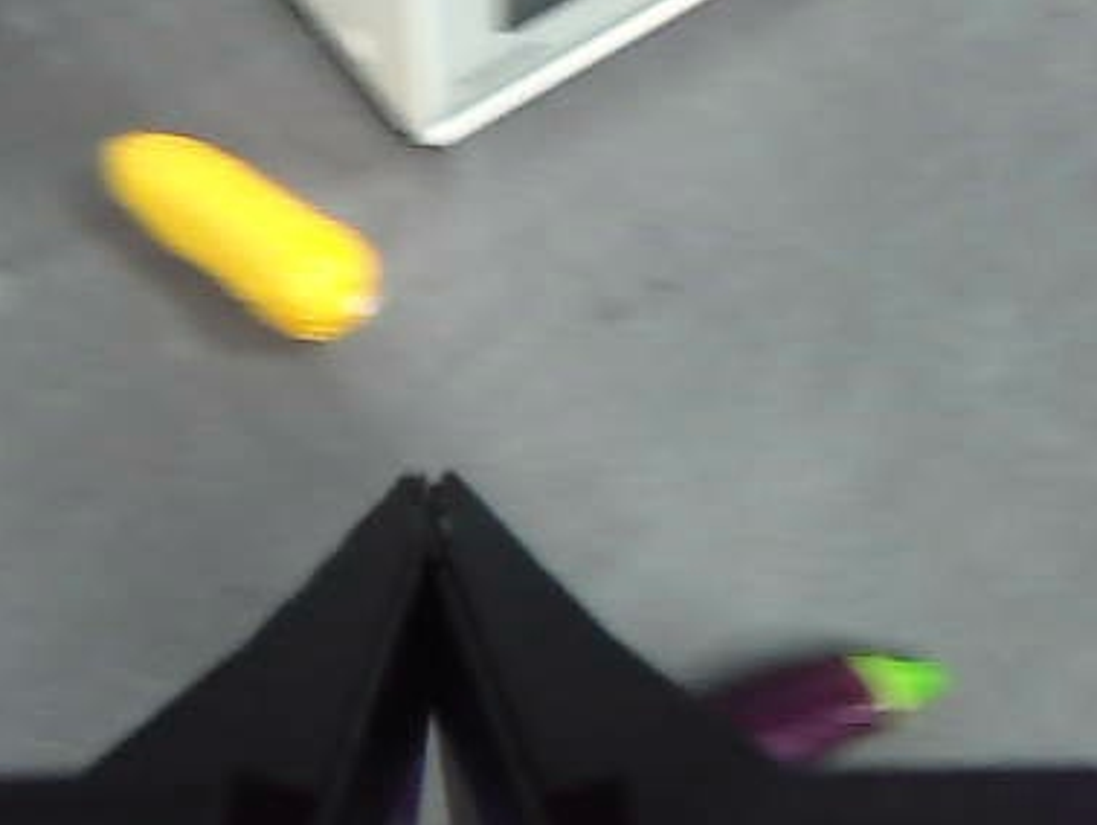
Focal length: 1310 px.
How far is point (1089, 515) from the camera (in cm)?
50.0
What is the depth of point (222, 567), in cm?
50.0
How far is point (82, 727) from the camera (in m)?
0.472
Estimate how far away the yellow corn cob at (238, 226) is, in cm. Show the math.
Real size ≈ 4.7 cm
Endpoints: (209, 274), (268, 178)
Apparent size = √((268 - 209)² + (274 - 178)²) = 113 px
Depth = focal length · real size / apparent size = 1310 · 4.7 / 113 = 54.5 cm
